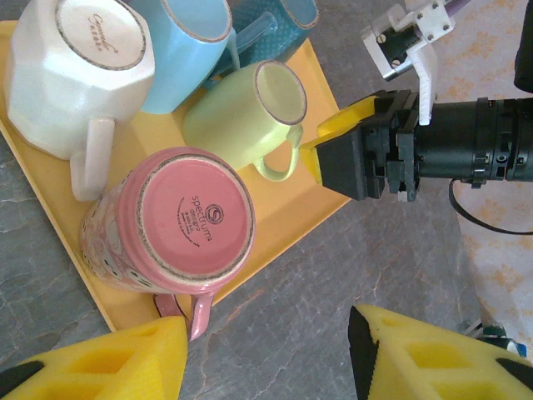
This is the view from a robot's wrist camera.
Question: When shrinking the frame from the left edge only, which survives the crop longest, the handle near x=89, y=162 or the green mug?
Answer: the green mug

Question: Which one, the green mug or the handle, is not the rightmost of the two?
Answer: the handle

